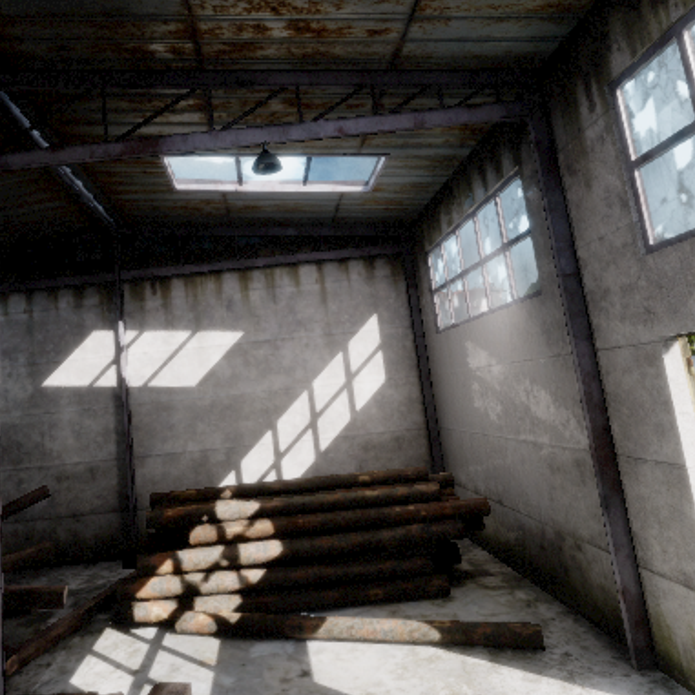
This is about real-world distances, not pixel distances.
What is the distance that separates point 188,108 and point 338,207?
230 inches

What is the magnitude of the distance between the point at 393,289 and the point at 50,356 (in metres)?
9.45

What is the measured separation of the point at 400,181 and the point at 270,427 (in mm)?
7046

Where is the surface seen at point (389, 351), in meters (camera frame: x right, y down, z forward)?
(1.02, 0.03, 16.04)

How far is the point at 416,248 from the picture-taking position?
1571 centimetres

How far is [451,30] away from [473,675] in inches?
322

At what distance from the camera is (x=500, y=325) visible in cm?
1114

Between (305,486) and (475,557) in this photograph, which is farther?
(475,557)

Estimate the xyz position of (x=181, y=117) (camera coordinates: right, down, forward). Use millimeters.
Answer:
(-2801, -3890, 9248)

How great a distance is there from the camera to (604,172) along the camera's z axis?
24.7ft

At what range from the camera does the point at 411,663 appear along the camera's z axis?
8432 millimetres

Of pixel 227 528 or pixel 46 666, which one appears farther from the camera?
pixel 227 528

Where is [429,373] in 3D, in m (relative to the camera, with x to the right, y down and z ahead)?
(2.04, 0.60, 15.96)

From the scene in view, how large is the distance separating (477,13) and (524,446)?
6.97m

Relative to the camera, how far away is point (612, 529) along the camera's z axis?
8.15 metres

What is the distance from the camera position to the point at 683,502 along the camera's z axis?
712 cm

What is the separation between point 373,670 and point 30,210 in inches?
457

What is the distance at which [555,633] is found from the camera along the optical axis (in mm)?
9188

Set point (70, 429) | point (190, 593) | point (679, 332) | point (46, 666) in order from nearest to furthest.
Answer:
point (679, 332) → point (46, 666) → point (190, 593) → point (70, 429)

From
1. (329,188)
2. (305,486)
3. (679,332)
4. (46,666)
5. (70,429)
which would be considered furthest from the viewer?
(70,429)

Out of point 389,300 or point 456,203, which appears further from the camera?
point 389,300

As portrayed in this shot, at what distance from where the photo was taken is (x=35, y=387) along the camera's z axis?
14590 mm

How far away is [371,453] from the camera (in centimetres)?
1574
